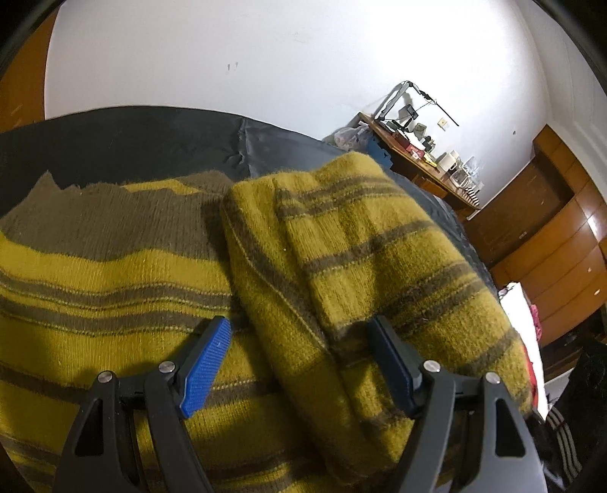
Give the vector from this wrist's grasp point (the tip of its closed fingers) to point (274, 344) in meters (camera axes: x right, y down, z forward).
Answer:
(-0.012, 0.009, -0.017)

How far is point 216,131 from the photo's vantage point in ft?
0.860

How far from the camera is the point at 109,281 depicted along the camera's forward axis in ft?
0.339

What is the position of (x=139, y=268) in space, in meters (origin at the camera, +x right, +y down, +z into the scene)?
(-0.093, 0.005, 0.114)

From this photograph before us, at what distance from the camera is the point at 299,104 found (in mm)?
1267

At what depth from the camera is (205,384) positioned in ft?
0.263

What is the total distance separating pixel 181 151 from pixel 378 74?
5.168 feet

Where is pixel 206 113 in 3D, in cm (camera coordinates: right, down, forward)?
(-13.3, -21.1, 27.5)

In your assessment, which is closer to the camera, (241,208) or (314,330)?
(314,330)

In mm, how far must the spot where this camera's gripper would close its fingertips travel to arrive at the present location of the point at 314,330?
22

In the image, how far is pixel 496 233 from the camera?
2835mm

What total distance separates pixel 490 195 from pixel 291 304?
4.169m

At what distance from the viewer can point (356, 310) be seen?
115 mm

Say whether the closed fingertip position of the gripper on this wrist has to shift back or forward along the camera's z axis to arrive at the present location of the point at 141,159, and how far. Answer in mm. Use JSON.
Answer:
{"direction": "forward", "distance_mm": 53}

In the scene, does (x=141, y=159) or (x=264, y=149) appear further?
(x=264, y=149)

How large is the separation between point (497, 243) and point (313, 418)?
4248mm

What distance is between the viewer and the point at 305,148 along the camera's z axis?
33.7 centimetres

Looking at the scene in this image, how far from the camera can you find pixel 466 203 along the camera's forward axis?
68.38 inches

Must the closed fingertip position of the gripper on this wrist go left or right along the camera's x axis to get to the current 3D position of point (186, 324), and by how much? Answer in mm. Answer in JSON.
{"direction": "left", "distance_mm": 59}

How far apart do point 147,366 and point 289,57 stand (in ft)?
4.871

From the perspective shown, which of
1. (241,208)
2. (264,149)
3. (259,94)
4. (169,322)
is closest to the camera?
(169,322)

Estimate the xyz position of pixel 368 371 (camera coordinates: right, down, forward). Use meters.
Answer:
(0.033, 0.053, 0.098)

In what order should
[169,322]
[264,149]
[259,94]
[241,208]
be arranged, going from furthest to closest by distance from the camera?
1. [259,94]
2. [264,149]
3. [241,208]
4. [169,322]

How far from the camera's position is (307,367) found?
10.4 centimetres

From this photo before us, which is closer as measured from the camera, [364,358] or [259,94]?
[364,358]

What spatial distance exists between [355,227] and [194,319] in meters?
0.105
